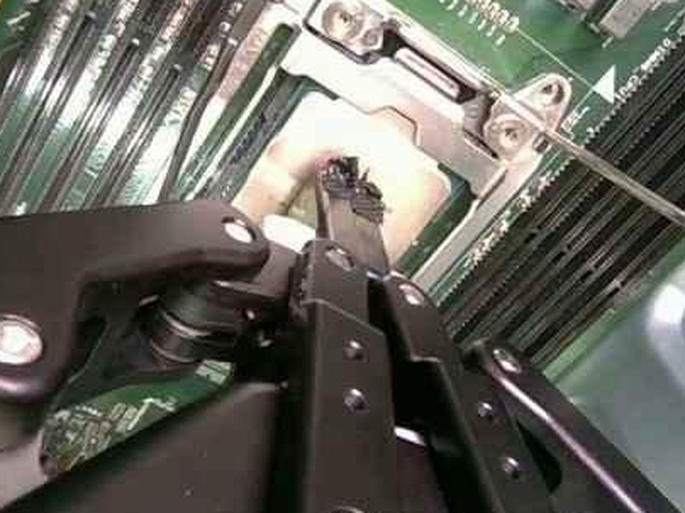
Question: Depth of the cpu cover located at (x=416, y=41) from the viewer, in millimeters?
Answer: 143 millimeters

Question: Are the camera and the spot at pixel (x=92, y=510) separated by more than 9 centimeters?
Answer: No

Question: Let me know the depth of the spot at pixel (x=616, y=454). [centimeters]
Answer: 11.3 centimeters

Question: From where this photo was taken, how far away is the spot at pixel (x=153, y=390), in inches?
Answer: 7.6 inches

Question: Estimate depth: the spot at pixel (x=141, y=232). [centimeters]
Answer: 9.7 centimeters

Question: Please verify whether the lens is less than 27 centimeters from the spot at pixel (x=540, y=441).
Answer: Yes

